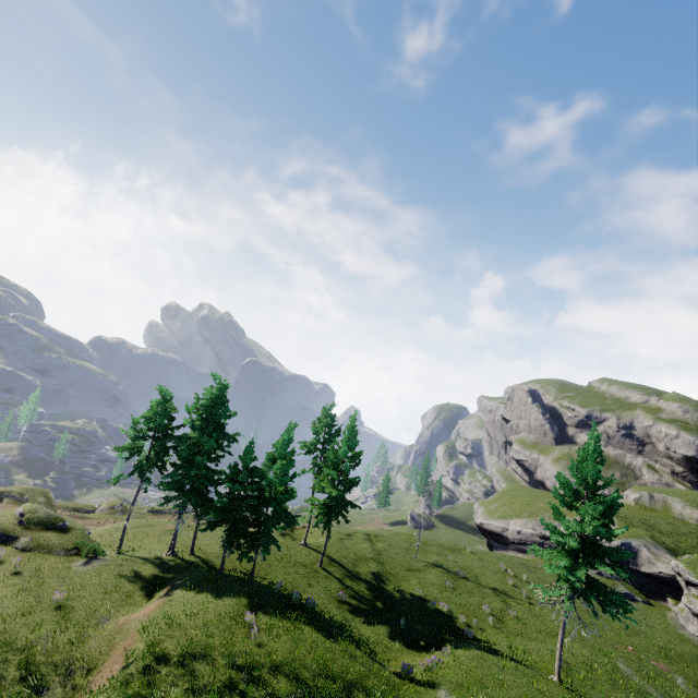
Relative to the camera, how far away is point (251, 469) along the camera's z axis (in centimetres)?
2561

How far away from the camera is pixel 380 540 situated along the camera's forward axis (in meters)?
40.0

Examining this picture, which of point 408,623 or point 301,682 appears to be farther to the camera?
point 408,623

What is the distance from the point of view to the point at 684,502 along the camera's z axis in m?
47.5

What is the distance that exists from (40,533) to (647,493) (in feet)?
228

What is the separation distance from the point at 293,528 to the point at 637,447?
60714mm

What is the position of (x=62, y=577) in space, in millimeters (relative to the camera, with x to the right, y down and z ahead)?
(-17021, 13585, 20750)

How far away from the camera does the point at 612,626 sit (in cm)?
3091

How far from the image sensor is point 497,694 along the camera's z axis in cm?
1770

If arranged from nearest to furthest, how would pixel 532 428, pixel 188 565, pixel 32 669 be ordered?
1. pixel 32 669
2. pixel 188 565
3. pixel 532 428

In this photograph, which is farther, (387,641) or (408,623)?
(408,623)

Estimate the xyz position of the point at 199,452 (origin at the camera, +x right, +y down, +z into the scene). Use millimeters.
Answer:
(-11689, 8033, 27203)

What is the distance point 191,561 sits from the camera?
25500 mm

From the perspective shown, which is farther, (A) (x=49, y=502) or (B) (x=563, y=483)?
(A) (x=49, y=502)

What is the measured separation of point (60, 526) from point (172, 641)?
15422 mm

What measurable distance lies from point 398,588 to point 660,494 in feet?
146

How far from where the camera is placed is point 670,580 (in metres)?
38.7

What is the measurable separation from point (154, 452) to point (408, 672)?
2195 centimetres

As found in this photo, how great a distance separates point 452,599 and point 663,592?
2864cm

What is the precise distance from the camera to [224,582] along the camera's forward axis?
21.3 m

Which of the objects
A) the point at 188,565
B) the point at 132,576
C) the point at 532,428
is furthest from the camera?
the point at 532,428

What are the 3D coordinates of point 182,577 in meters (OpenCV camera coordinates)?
(-10.61, 14.58, 22.27)

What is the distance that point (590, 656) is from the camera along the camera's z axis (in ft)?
84.0
